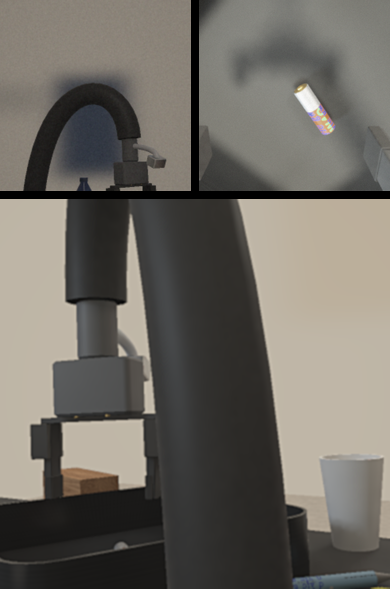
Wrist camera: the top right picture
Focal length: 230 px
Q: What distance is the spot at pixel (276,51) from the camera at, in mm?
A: Approx. 192 millimeters.
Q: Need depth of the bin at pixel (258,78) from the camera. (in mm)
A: Approx. 202 millimeters.
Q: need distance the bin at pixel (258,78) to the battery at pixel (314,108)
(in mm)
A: Approx. 56 millimeters.
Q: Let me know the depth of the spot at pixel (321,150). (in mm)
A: Approx. 235 millimeters.
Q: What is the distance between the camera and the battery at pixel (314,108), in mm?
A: Approx. 200 millimeters.
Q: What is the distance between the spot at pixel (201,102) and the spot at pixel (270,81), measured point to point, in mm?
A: Approx. 68 millimeters.
